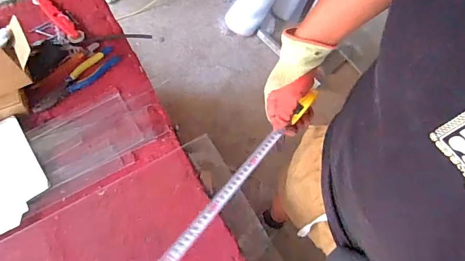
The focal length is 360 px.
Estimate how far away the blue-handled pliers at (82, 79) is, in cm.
73.9
